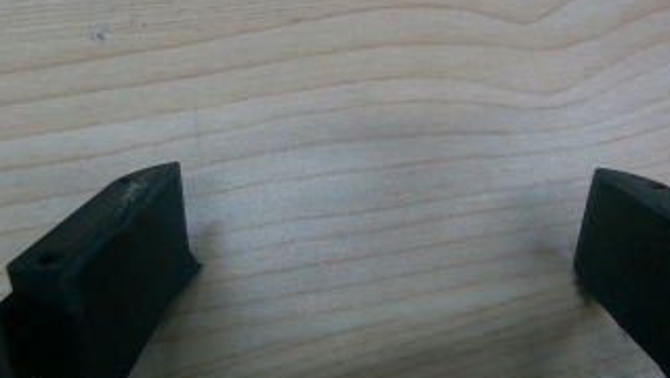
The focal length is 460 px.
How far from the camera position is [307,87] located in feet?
0.390

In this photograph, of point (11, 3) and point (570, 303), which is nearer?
point (570, 303)

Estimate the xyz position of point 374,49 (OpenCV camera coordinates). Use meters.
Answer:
(0.011, -0.039, 0.124)

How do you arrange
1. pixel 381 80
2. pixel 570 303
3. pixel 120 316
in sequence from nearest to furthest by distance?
1. pixel 120 316
2. pixel 570 303
3. pixel 381 80

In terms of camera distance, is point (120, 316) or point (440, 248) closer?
point (120, 316)

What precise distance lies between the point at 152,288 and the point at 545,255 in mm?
80

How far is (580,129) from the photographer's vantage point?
4.48 inches

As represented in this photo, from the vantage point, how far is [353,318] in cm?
9.5

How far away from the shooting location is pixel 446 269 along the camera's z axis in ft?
0.325

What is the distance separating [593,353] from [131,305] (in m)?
0.088

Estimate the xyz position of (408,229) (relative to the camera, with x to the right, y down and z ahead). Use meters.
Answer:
(0.017, 0.009, 0.103)

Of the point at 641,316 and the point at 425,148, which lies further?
the point at 425,148

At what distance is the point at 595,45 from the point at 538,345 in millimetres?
85

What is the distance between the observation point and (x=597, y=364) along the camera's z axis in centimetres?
9.1

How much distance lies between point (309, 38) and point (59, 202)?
0.246 feet

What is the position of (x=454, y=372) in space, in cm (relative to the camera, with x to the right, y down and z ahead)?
(2.4, 3.6, 9.1)

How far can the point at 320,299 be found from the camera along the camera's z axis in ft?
0.317

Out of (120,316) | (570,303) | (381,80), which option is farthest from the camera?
(381,80)

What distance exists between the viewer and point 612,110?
116 mm

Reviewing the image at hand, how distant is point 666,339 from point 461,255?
0.133 feet

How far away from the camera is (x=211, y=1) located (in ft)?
0.433

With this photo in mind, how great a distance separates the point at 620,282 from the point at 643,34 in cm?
8.8

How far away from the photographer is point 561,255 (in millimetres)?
100
